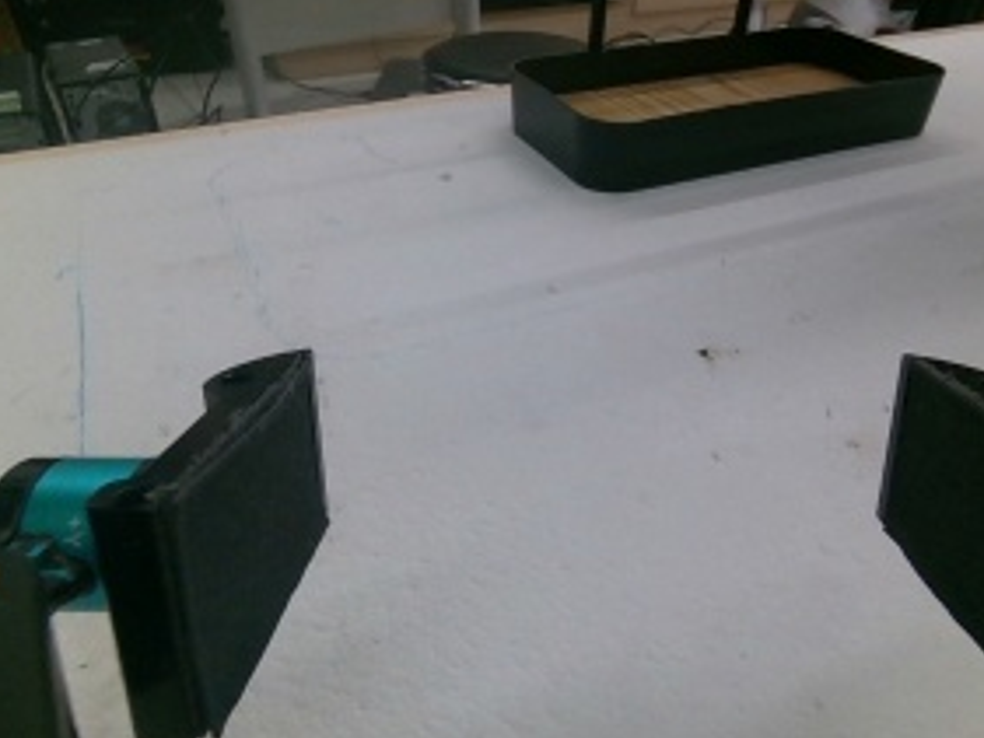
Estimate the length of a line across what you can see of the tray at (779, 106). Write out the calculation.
Actual size: about 20.3 cm
Edge pixels: (517, 131), (935, 84)
Size in pixels = sqrt((935 - 517)^2 + (131 - 84)^2) = 421 px
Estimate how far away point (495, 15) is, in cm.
277.6
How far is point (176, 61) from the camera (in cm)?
249.3
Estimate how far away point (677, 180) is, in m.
0.33
